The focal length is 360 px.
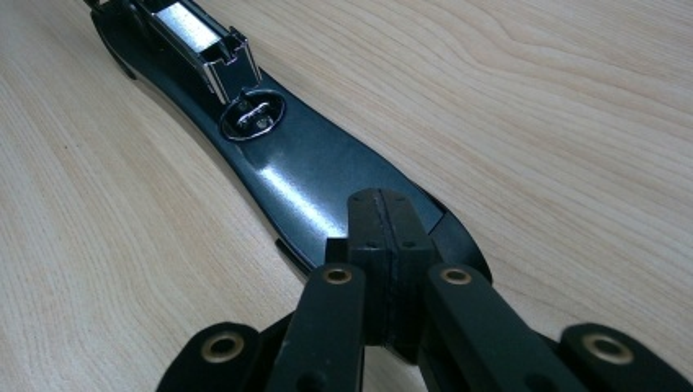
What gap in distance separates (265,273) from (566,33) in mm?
184

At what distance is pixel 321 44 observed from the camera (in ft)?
0.619

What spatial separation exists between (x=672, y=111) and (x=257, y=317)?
0.185m

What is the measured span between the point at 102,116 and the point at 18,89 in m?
0.062

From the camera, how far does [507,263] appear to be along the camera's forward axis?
0.400ft

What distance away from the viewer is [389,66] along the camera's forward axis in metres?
0.176

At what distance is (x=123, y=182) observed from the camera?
15.4 centimetres

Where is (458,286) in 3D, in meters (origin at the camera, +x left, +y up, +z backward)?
(-0.020, -0.016, -0.064)

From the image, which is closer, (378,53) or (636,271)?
(636,271)

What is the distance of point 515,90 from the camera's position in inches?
6.33

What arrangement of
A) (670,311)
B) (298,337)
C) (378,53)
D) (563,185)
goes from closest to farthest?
(298,337), (670,311), (563,185), (378,53)

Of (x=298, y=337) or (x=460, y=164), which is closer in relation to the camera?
(x=298, y=337)

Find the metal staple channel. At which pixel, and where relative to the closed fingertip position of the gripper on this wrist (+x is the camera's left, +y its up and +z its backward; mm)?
[196, 40], offset (64, 64, -19)

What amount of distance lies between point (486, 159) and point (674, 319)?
7.7 centimetres

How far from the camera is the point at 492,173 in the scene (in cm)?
14.0

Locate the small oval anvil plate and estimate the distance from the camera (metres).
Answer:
[255,116], 0.146 metres

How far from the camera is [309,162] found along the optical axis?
134 mm

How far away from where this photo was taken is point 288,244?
0.402 ft

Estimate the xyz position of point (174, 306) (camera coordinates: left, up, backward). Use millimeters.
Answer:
(61, -39, -125)
